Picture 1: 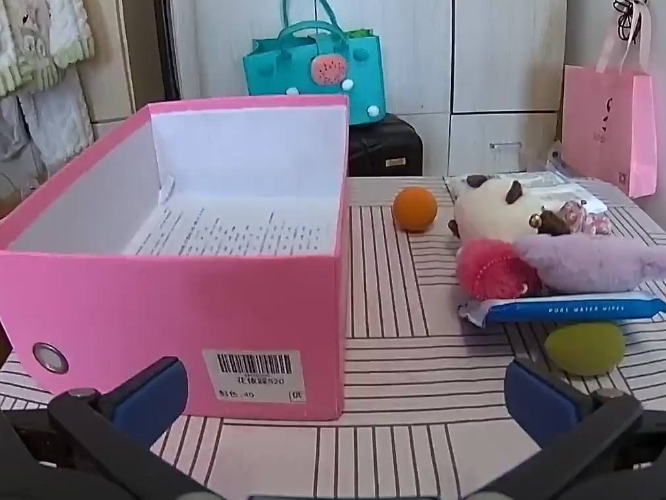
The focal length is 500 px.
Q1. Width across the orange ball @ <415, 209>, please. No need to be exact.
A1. ~42mm

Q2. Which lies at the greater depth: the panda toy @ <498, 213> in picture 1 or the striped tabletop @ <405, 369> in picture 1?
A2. The panda toy

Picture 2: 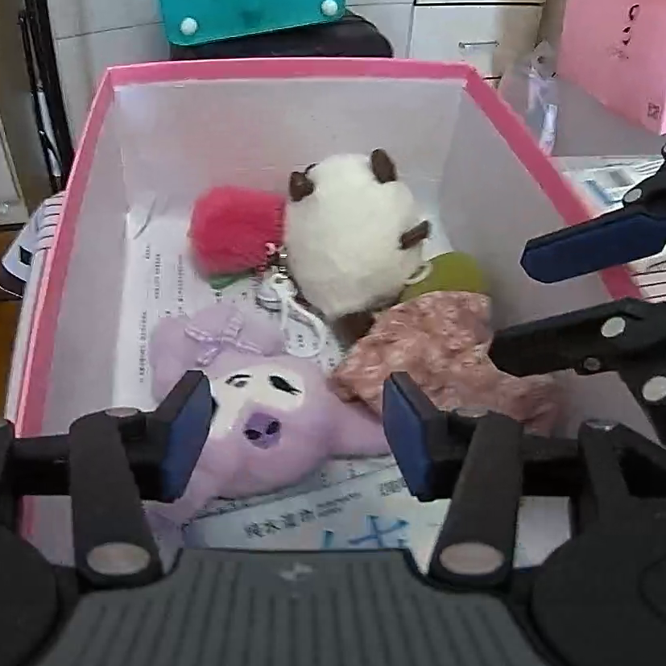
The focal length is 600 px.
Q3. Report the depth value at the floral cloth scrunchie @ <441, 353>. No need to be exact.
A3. ~237mm

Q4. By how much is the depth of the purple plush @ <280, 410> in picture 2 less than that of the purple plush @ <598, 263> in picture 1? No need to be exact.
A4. 36mm

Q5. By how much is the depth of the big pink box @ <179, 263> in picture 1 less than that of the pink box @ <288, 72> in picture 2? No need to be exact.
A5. 104mm

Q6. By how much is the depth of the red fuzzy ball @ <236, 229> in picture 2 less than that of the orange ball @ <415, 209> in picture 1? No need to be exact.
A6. 120mm

